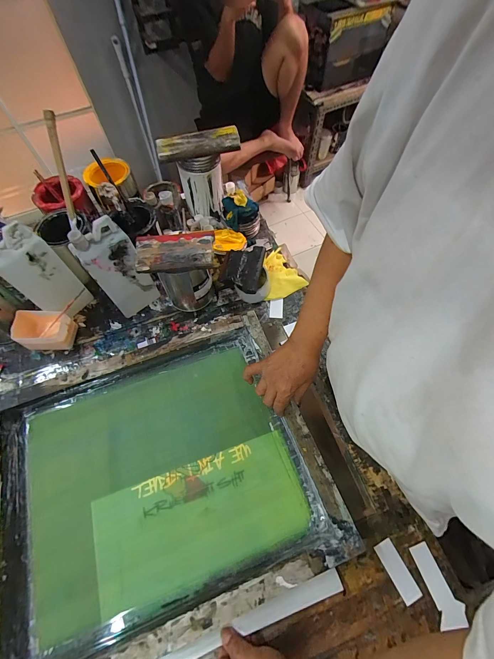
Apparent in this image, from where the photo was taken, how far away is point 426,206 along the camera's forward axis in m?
0.197

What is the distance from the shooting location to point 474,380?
0.182 metres

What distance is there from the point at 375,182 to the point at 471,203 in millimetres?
95

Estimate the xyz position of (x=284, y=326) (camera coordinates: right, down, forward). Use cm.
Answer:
(8.6, -0.7, 65.6)

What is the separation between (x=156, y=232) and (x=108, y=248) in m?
0.148

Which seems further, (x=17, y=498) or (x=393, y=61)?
(x=17, y=498)

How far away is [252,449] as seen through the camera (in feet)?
1.743

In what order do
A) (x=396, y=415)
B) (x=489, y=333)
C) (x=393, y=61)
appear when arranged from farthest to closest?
(x=396, y=415) > (x=393, y=61) > (x=489, y=333)

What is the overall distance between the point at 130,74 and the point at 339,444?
2.192 metres

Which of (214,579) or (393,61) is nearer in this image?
(393,61)

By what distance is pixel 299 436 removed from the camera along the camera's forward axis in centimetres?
50.4

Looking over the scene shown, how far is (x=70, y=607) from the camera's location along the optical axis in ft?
1.401

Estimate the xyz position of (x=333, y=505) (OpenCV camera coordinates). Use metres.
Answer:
(0.139, 0.283, 0.455)

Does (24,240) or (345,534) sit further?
(24,240)

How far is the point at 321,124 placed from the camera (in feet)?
5.921

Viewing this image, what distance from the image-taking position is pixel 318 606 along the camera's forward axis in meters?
0.430

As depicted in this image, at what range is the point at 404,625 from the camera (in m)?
0.417

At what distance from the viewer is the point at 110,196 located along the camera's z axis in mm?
603

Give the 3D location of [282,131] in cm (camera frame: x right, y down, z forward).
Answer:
(19.9, -112.2, 160.7)

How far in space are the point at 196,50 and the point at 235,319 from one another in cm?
137.7

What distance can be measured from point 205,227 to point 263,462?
1.958ft

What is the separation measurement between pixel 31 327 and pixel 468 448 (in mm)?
738

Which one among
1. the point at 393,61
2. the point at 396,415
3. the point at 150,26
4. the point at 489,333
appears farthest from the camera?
the point at 150,26
